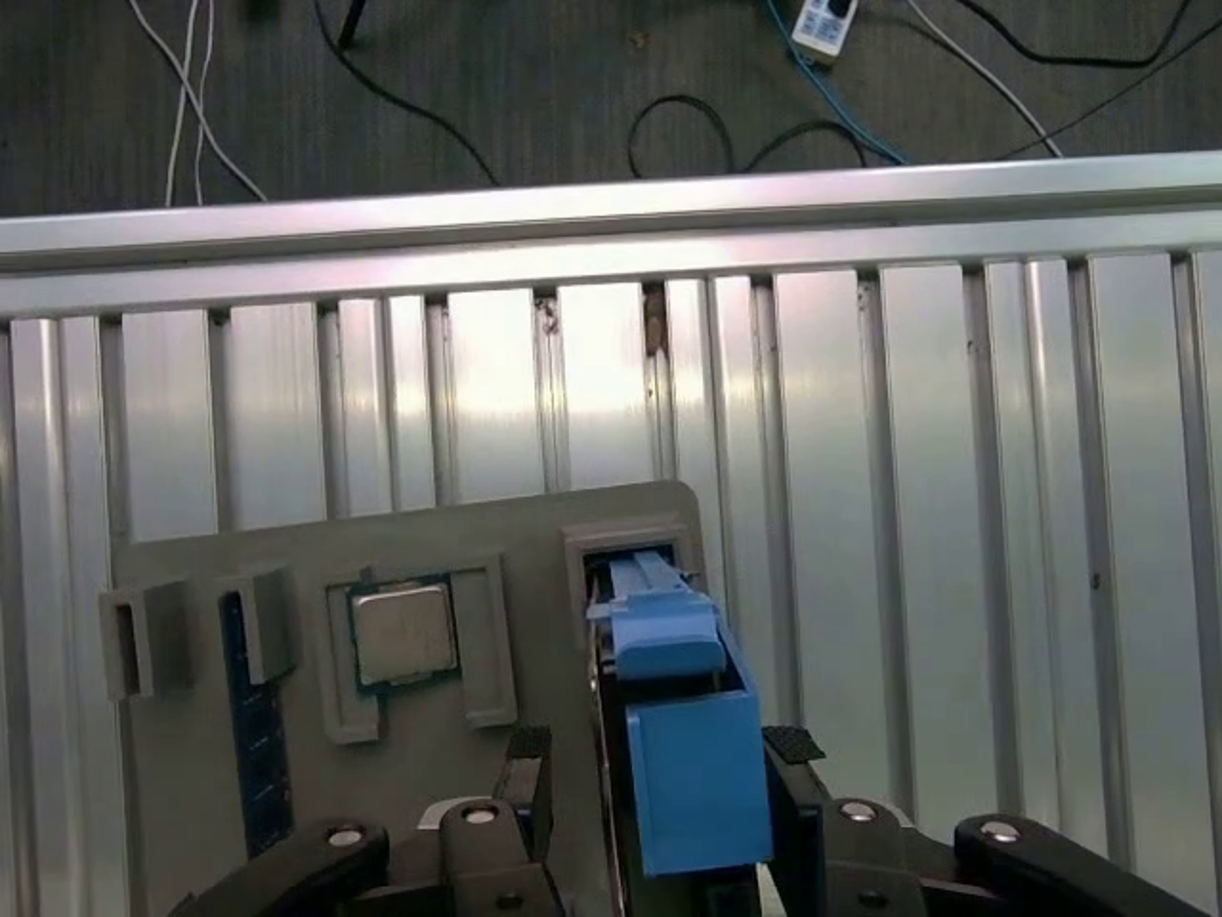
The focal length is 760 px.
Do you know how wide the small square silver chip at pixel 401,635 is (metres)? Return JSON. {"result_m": 0.03}
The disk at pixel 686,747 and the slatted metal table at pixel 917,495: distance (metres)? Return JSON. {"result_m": 0.20}
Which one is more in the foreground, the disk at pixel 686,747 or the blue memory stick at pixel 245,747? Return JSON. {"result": "disk"}
